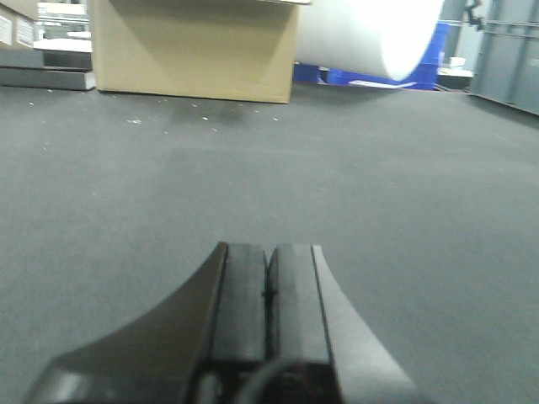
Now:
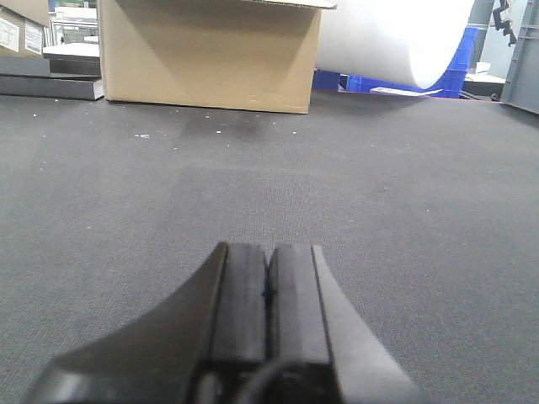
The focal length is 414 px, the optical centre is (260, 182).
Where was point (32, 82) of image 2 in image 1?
[26, 73]
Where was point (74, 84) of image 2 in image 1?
[67, 75]
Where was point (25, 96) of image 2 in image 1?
[19, 87]
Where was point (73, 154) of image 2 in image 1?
[72, 137]
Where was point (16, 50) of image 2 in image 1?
[9, 43]
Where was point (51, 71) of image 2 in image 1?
[44, 63]
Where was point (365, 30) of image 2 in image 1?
[341, 25]
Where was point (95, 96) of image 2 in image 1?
[87, 87]
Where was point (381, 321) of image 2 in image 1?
[345, 262]
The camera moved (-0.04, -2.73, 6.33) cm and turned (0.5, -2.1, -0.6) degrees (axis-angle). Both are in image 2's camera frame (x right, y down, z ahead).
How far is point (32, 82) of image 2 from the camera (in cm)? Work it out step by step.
Match in image 1: (26, 73)
Lens distortion: small
Without the rotation = (26, 73) rotated by (-0.5, 2.1, 0.6) degrees = (47, 77)
Parallax in x = 47 - 32 = 15 px
Pixels from centre = 47 - 260 = -213 px
Depth = (focal length · move right - pixels from centre · move ahead) / parallax = (414 · (-0.04) - (-213) · 6.33) / 15 = (-16.56 - (-1348.29)) / 15 = 1331.73 / 15 = 88.8 cm
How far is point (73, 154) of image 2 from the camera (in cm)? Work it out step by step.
Match in image 1: (72, 137)
Lens distortion: small
Without the rotation = (72, 137) rotated by (-0.5, 2.1, 0.6) degrees = (91, 139)
Parallax in x = 91 - 73 = 18 px
Pixels from centre = 91 - 260 = -169 px
Depth = (focal length · move right - pixels from centre · move ahead) / parallax = (414 · (-0.04) - (-169) · 6.33) / 18 = (-16.56 - (-1069.77)) / 18 = 1053.21 / 18 = 58.5 cm
